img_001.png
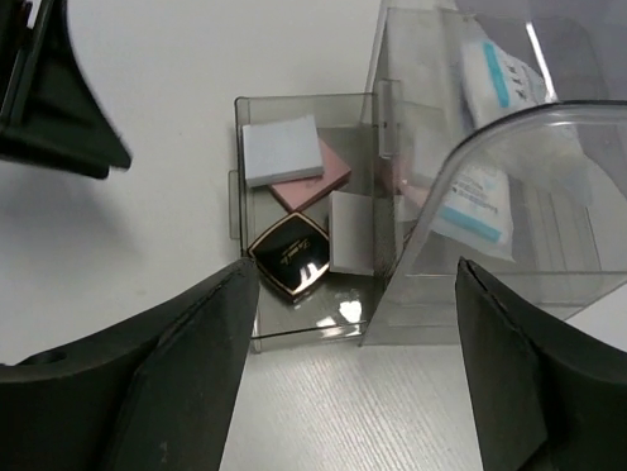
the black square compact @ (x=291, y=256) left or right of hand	left
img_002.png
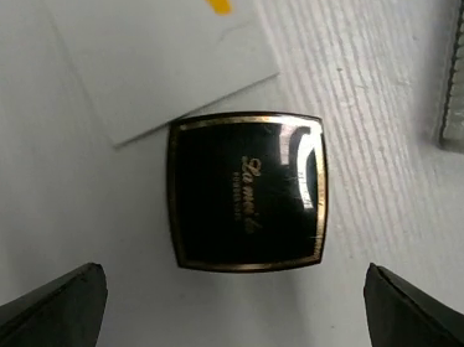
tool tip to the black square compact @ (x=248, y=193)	0.057m
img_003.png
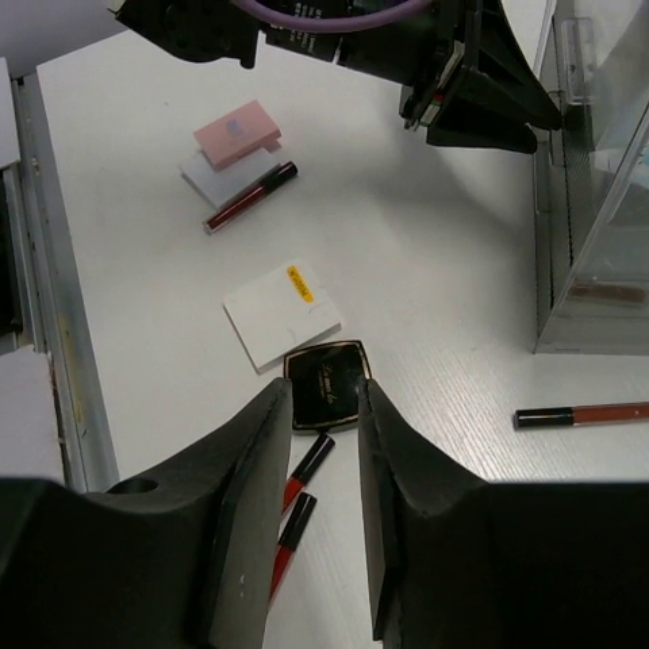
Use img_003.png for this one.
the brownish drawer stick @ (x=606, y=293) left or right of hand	right
